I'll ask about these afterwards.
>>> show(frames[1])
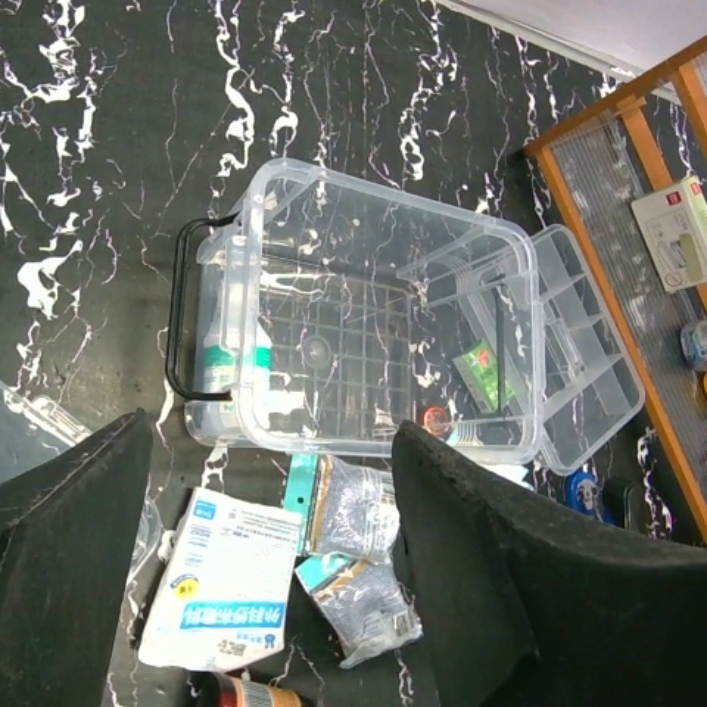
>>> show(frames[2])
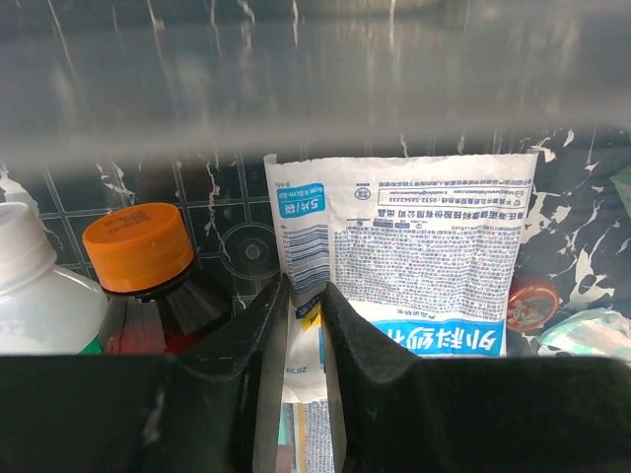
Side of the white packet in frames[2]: right.
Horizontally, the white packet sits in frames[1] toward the left.
